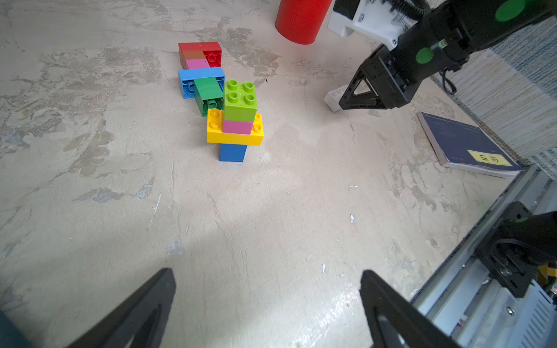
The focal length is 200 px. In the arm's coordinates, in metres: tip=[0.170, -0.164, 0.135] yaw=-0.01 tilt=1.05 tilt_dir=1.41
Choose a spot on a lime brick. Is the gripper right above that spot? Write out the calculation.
Lime brick: pixel (240, 101)
Where the gripper would land: (239, 289)
Error right in the picture ≈ -0.021 m
Error up in the picture ≈ 0.141 m
Picture right, in the arm's axes = (cos(yaw), sin(yaw)) = (cos(-0.01), sin(-0.01)) = (1.000, -0.010)
Picture up, in the arm's axes = (-sin(yaw), cos(yaw)) = (0.010, 1.000)
Move = error right * picture right + error up * picture up = -0.021 * (1.000, -0.010) + 0.141 * (0.010, 1.000) = (-0.020, 0.141) m
New position = tip + move = (0.170, -0.164) + (-0.020, 0.141) = (0.150, -0.023) m
Length of the move = sqrt((-0.020)^2 + 0.141^2) = 0.142 m
Lined up (within 0.02 m)? 0.142 >= 0.02, so no
